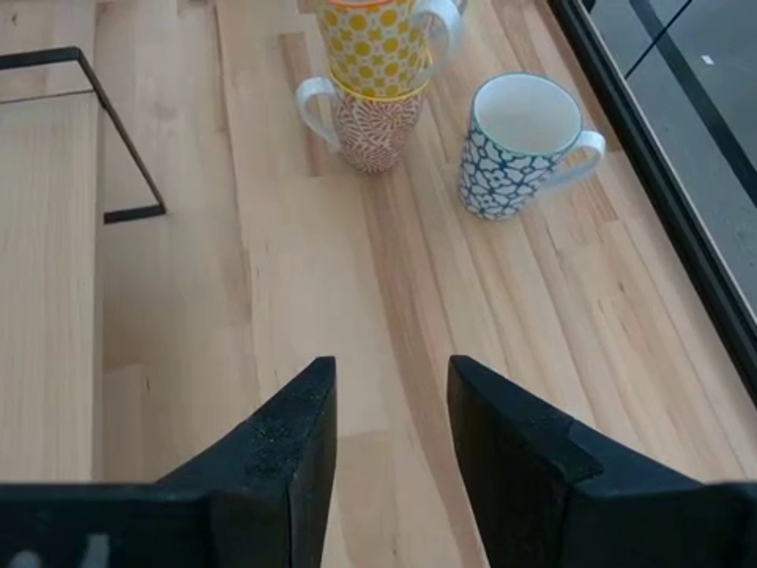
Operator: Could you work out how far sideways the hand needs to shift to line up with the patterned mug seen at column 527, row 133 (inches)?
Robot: 5 in right, approximately.
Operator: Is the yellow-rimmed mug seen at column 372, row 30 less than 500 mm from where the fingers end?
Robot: Yes
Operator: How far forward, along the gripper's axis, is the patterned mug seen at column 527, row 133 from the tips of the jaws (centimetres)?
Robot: About 34 cm, forward only.
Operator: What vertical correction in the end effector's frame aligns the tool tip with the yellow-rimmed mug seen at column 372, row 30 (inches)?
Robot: Move the gripper 4 in up.
